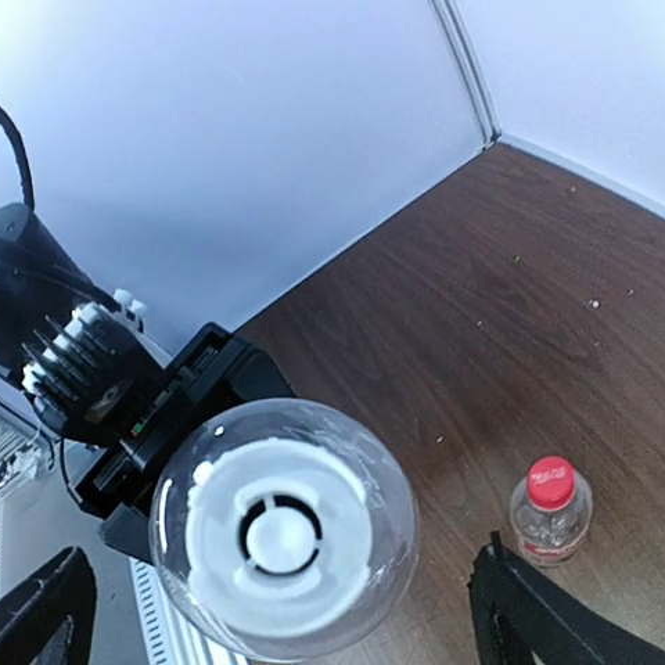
Would the gripper's fingertips pass the red cap at (550,477) on a forward move of 0.28 m?
Options: Yes | No
Yes

Would moving right or moving left take the gripper toward the red cap at (550,477)?
Options: left | right
right

Which way does the bottle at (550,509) need to move, left or right, to be horizontally centred in the photo?
Options: right | left
left

